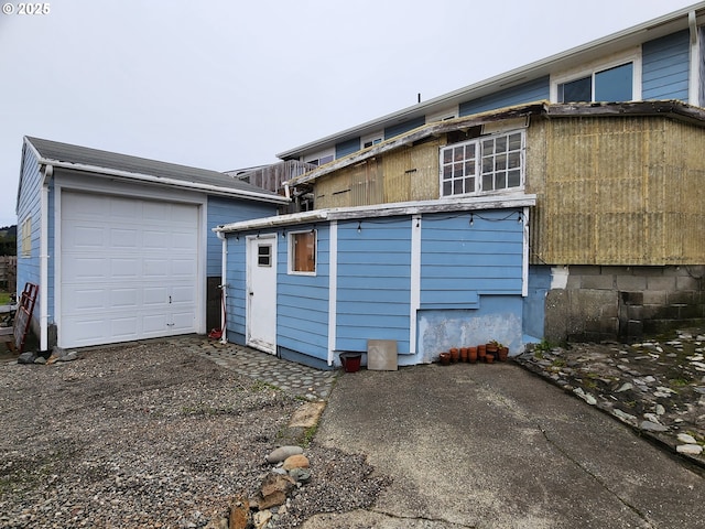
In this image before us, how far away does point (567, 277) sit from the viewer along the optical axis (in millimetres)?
5383

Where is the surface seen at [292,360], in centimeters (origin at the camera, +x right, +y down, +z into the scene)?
(-105, 168, 583)

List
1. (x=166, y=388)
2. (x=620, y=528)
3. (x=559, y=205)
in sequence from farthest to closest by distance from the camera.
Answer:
(x=559, y=205), (x=166, y=388), (x=620, y=528)

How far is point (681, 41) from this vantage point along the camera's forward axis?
643 cm

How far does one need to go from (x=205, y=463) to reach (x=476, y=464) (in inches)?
84.5

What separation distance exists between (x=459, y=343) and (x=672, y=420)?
8.14 feet

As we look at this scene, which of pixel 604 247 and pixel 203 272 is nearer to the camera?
pixel 604 247

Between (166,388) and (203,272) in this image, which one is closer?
(166,388)

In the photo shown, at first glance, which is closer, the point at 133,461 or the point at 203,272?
the point at 133,461

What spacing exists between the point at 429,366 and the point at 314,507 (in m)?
3.22

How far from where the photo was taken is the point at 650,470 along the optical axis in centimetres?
253

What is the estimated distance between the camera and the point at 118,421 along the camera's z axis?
11.5 ft

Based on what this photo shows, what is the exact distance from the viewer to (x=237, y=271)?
710cm

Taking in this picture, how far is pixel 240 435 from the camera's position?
3156 mm

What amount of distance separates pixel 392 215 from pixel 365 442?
314 cm

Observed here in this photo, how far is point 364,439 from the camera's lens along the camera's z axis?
10.1ft

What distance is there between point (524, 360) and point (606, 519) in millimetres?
3194

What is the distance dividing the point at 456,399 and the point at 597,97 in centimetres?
755

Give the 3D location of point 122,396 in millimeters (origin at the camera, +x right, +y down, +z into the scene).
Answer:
(-2911, 1669, 4242)

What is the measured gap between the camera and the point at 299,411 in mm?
3734

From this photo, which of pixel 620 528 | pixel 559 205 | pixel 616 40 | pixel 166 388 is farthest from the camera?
pixel 616 40

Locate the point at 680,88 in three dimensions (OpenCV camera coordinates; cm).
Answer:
(629, -337, 643)

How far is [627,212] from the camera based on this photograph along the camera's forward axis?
16.9ft
